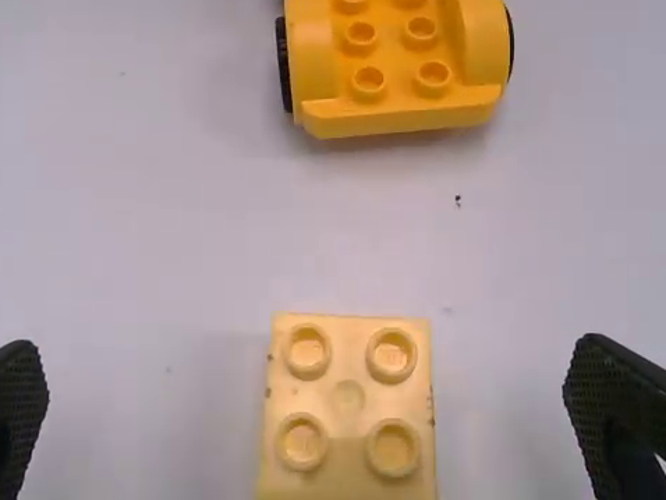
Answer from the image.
| hand-cam up/down offset from the tool axis to the loose yellow block | down by 1.2 cm |
| the loose yellow block sideways distance from gripper | right by 0.7 cm |
